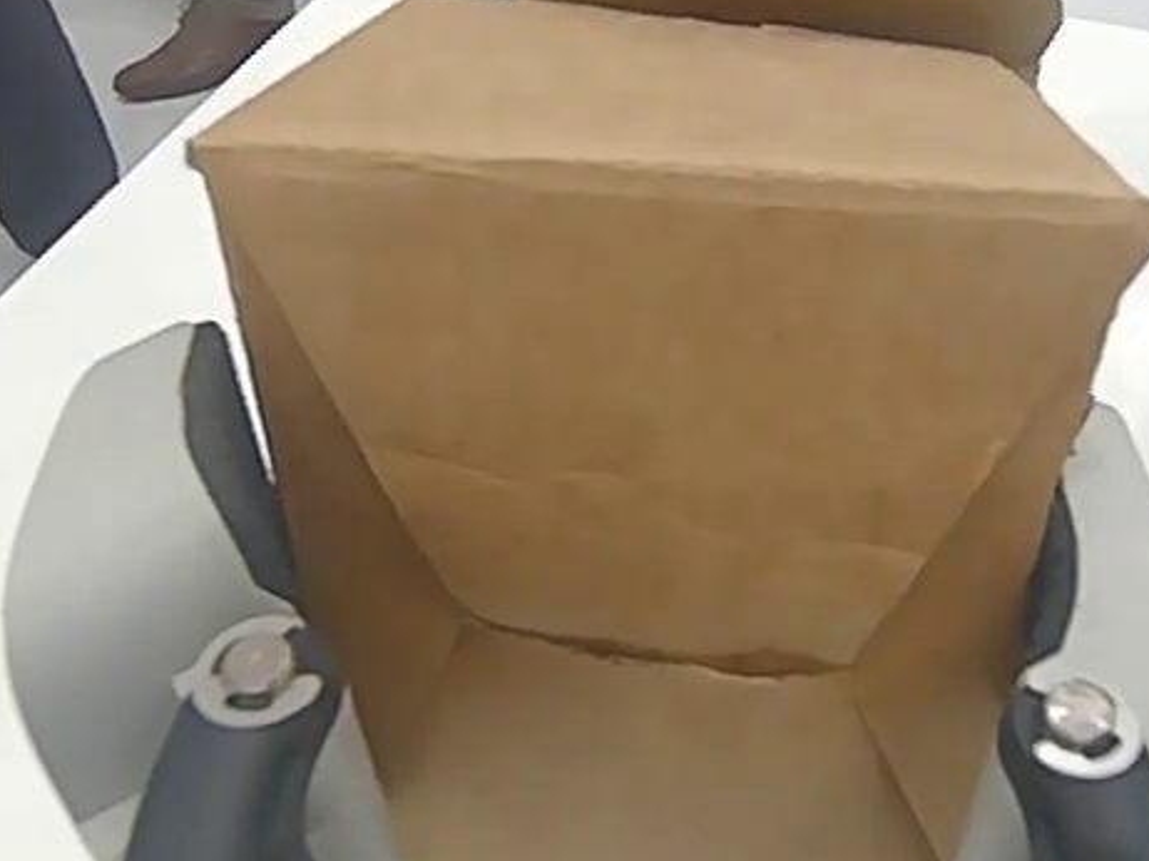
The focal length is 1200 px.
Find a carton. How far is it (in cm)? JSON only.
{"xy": [675, 332], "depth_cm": 9.0}
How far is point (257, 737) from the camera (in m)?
0.08
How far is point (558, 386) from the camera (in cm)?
9.4
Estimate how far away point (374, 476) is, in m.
0.10
